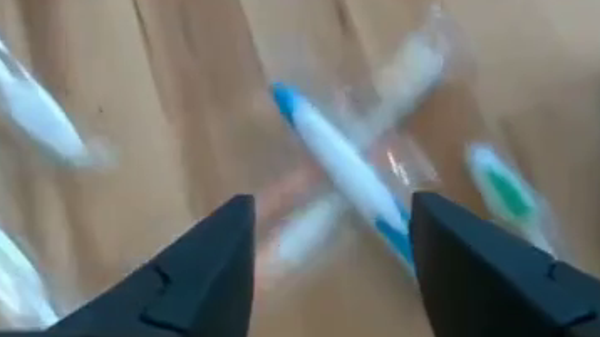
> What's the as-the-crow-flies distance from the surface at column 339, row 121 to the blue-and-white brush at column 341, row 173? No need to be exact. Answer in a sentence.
The direct distance between the surface at column 339, row 121 and the blue-and-white brush at column 341, row 173 works out to 1 inch.
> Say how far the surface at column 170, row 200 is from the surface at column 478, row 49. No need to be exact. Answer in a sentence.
As the crow flies, the surface at column 170, row 200 to the surface at column 478, row 49 is 6 inches.
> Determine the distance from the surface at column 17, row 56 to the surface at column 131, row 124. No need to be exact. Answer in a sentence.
The surface at column 17, row 56 and the surface at column 131, row 124 sit about 2 inches from each other.
